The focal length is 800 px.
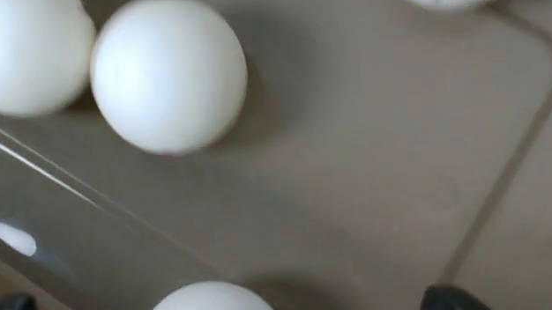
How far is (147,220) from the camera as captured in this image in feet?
0.73

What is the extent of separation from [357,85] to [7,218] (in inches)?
4.18

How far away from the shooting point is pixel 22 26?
0.19 metres

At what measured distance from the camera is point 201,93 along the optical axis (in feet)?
0.62

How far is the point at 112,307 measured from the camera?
0.22 meters

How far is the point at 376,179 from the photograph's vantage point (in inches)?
8.52

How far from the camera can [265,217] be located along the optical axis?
219mm

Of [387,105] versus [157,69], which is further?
[387,105]

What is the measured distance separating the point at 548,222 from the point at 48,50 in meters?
0.13

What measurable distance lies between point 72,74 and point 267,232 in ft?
0.22

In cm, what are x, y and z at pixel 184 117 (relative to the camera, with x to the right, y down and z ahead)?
(-2.2, -0.9, 19.1)

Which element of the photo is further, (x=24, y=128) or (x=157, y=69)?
(x=24, y=128)

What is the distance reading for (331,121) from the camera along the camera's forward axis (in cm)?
21.9

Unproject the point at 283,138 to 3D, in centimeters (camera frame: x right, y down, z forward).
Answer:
(0.2, -0.4, 22.0)

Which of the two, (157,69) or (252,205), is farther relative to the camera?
(252,205)

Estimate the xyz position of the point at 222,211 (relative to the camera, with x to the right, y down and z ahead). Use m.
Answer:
(-0.015, 0.016, 0.220)

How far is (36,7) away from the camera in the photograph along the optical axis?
19.1 cm

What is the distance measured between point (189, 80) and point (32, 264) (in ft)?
0.26

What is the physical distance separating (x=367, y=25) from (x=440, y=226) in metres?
0.06

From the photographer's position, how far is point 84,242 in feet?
0.73
